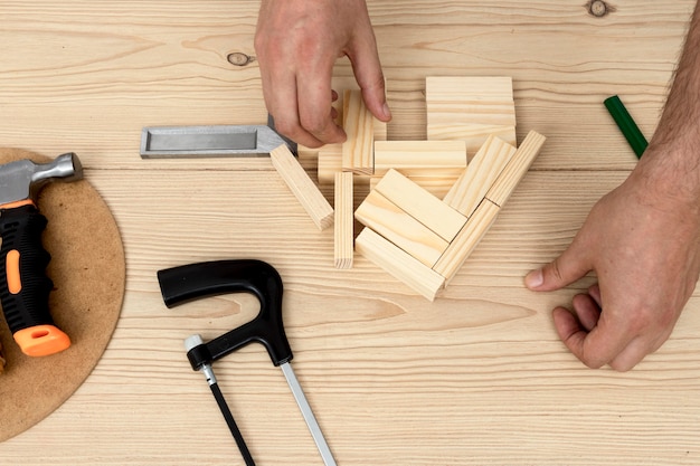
What size is the wooden plank at (x=343, y=221) along its longest edge?
A: 5cm
B: 11cm
C: 8cm
D: 15cm
Answer:
C
For this image, determine the depth of the black rubber grip at (x=233, y=283).
A: 106cm
B: 27cm
C: 68cm
D: 43cm
Answer:
C
What distance separates the wooden plank at (x=343, y=221) from the camera?
A: 36cm
B: 253cm
C: 69cm
D: 132cm
Answer:
C
Would a 3.5cm slot accommodate the wooden plank at (x=343, y=221) widthwise?
A: No
B: Yes
Answer:
B
Do you know how wide the black rubber grip at (x=233, y=283) is?
A: 1cm
B: 4cm
C: 2cm
D: 10cm
Answer:
D
